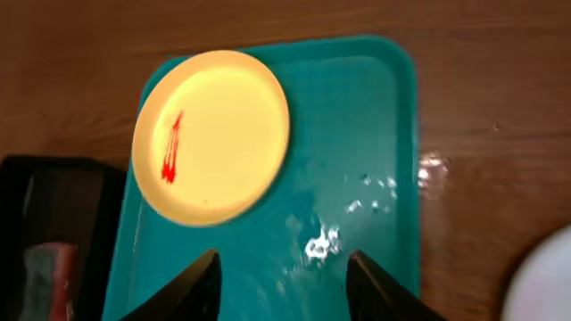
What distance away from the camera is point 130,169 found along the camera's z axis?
330 mm

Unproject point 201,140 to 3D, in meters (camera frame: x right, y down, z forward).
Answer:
(-0.091, -0.021, 0.322)

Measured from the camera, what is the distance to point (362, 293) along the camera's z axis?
0.253 feet

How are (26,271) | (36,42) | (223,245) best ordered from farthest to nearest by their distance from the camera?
1. (36,42)
2. (26,271)
3. (223,245)

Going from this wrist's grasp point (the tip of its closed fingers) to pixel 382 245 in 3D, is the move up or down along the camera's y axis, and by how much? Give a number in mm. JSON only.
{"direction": "down", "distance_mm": 37}

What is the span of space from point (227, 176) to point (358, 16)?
21.2 cm

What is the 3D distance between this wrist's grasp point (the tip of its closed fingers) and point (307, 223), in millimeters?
175

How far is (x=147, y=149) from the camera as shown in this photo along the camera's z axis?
33.3 centimetres

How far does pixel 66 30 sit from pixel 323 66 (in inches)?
16.81

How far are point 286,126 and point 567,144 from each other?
22.2 cm

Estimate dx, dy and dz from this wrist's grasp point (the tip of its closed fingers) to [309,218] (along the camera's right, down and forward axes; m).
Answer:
(0.024, 0.020, 0.172)

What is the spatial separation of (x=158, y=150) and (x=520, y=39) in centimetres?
36.9

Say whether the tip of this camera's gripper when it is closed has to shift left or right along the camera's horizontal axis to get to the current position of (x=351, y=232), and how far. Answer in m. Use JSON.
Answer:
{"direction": "right", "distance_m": 0.060}

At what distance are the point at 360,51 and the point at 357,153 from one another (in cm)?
10.3

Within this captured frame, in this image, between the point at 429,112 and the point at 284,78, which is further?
the point at 284,78

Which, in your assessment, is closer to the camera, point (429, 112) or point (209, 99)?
point (429, 112)

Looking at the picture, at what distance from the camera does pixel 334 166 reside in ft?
0.884

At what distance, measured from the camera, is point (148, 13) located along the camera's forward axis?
1.304 feet

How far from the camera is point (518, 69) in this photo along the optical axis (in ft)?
0.780

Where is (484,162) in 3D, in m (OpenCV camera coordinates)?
(0.163, 0.003, 0.232)

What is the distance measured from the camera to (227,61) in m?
0.327

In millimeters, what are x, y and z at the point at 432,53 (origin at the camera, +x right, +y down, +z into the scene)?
(137, -96, 263)

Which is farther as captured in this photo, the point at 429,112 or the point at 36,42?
the point at 36,42

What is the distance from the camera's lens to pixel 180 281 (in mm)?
70

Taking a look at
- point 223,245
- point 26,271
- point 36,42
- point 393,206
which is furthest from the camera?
point 36,42

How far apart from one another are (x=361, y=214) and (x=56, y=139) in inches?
16.70

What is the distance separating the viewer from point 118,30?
411 mm
